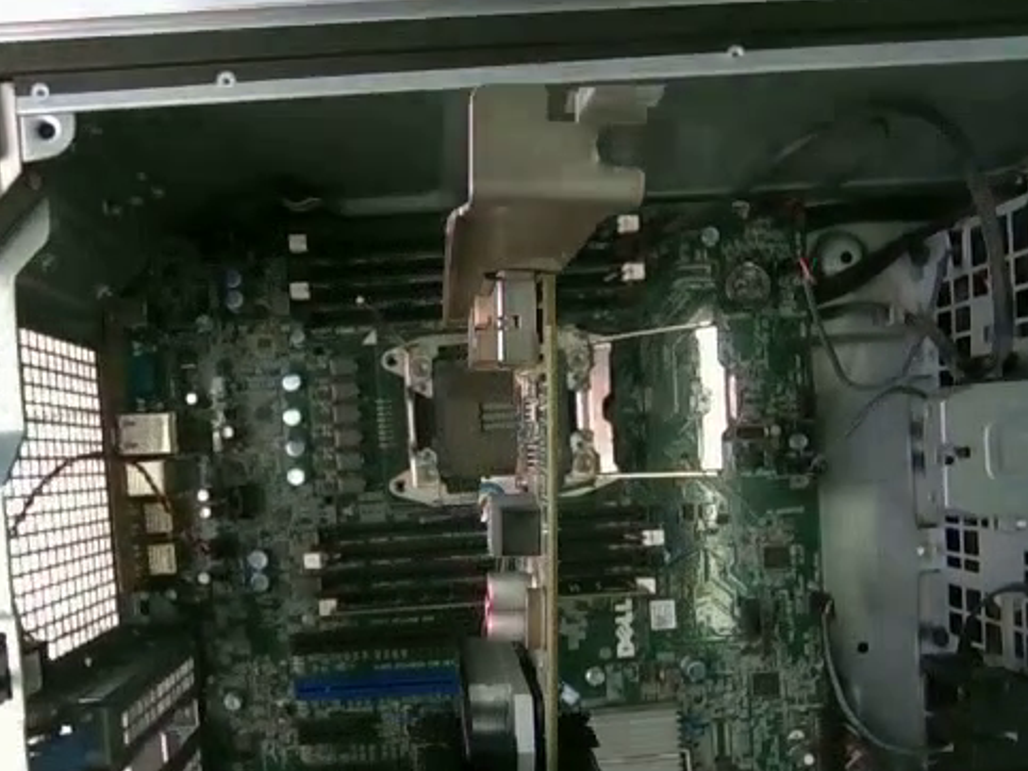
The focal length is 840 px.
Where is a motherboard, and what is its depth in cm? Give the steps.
Pixel: (320, 448)
Edges: (133, 525), (816, 516)
Span in pixels = sqrt((816 - 133)^2 + (525 - 516)^2) = 683 px
Physical span: about 30.6 cm
Depth = focal length * physical span / span in pixels = 840 * 30.6 / 683 = 37.6 cm
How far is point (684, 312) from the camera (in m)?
0.377
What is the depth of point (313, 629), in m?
0.379
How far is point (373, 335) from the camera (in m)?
0.374
